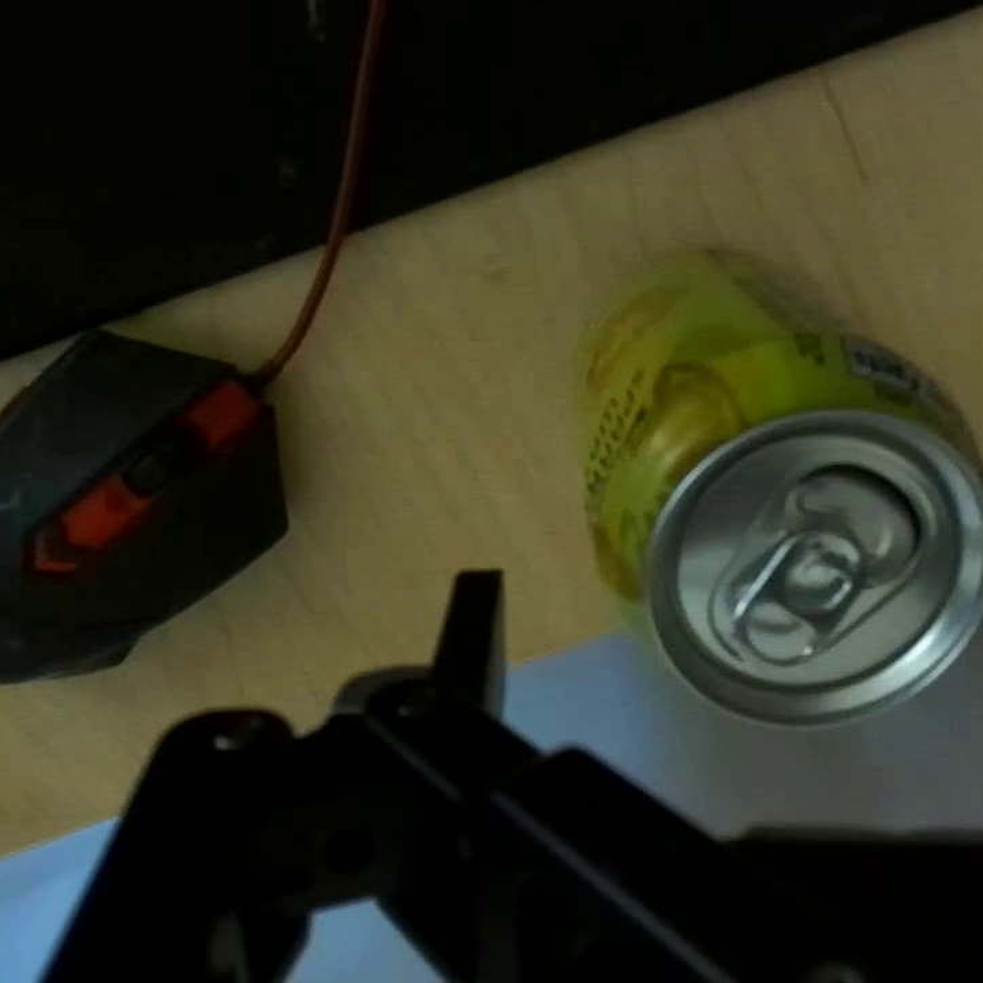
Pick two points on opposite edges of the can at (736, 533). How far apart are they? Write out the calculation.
True size: about 5.7 cm
Edges: (643, 642), (892, 353)
Size in pixels = sqrt((892 - 643)^2 + (642 - 353)^2) = 381 px
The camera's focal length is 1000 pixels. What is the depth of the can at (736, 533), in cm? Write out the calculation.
Depth = focal length * true size / size in pixels = 1000 * 5.7 / 381 = 15.0 cm
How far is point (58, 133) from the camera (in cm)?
22.8
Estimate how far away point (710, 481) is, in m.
0.138
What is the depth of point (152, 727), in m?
0.290
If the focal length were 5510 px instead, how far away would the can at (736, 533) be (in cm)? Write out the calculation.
Depth = focal length * true size / size in pixels = 5510 * 5.7 / 381 = 82.4 cm
